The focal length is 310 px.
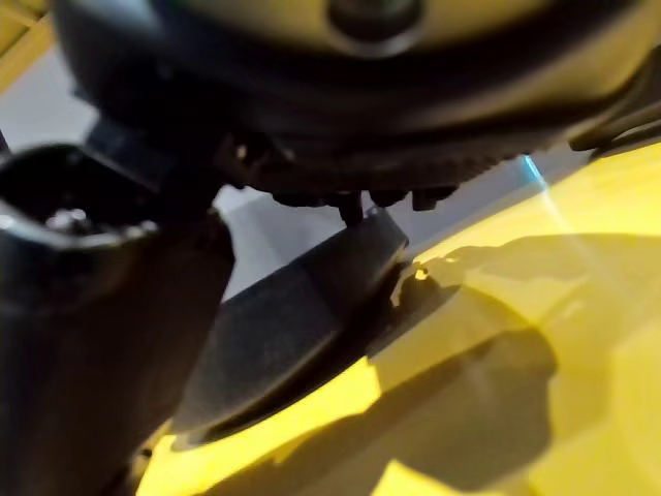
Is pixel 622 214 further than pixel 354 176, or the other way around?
pixel 622 214

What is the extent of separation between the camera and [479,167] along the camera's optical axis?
0.07 meters

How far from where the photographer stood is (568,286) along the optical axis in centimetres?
9.0

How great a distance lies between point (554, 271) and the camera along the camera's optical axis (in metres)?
0.10

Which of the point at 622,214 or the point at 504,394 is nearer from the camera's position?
the point at 504,394

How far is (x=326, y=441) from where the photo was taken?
0.08 m

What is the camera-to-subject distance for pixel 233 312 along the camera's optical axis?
10.8cm

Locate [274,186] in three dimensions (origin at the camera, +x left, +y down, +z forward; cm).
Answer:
(1.4, -1.4, 6.8)

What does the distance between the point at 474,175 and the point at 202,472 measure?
0.395 ft

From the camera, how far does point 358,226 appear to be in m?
0.14

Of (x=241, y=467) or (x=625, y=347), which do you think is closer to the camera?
(x=625, y=347)

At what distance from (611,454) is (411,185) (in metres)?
0.06

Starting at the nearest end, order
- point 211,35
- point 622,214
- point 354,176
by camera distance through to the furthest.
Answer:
point 211,35, point 354,176, point 622,214

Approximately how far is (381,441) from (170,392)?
4.9 centimetres

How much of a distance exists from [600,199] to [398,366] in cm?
12.7

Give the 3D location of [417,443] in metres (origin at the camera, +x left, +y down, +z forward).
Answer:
(-0.018, 0.043, 0.070)

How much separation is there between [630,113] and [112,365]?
0.30 metres

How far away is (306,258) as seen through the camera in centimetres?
11.8

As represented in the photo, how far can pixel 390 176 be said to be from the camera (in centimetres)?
6.5

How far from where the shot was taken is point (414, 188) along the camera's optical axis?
73mm

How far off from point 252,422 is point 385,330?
61 mm

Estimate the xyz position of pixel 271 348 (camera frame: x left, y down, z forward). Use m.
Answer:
(0.023, 0.034, 0.109)

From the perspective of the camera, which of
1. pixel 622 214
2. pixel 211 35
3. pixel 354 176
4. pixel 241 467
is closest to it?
pixel 211 35
